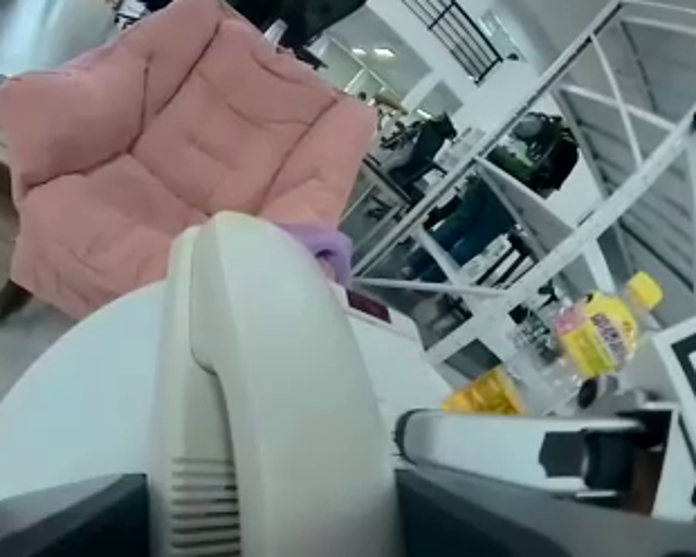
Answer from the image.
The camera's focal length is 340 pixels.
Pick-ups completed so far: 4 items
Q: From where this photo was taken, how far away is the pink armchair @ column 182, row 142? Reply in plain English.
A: Maybe 29.3 inches.
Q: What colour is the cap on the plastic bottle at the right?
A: Yellow
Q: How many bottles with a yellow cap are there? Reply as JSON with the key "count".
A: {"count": 1}
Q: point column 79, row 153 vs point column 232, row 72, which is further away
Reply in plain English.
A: That's point column 232, row 72.
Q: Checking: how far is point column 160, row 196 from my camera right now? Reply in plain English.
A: Depth: 26.4 inches.
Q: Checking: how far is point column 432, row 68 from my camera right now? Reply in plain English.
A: About 233.8 inches.
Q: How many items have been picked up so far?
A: So far, 4 items have been picked up.
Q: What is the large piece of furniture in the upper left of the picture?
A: It is a padded armchair.
